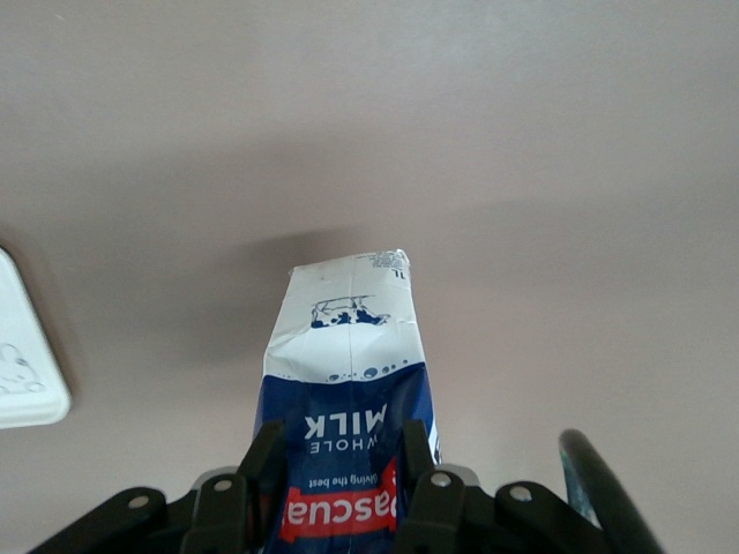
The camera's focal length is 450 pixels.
**Question:** Is the spot at pixel (360, 19) out past 230 mm from the camera?
**Answer:** Yes.

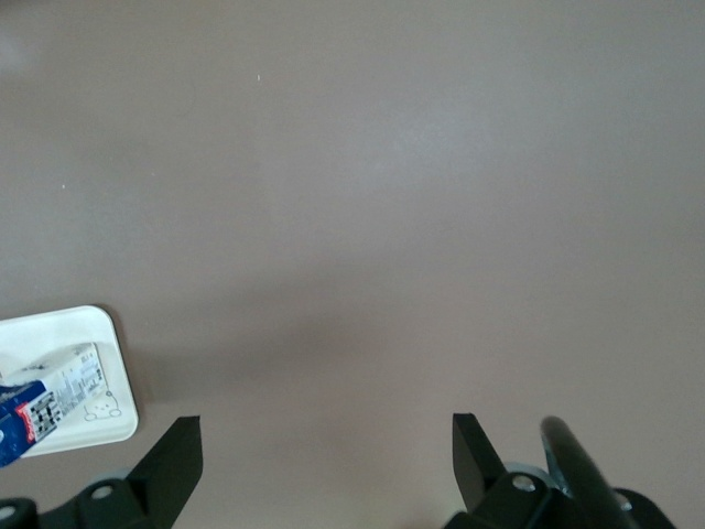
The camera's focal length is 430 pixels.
**Question:** Is the spot at pixel (314, 494) out past 2000 mm from the camera?
**Answer:** No.

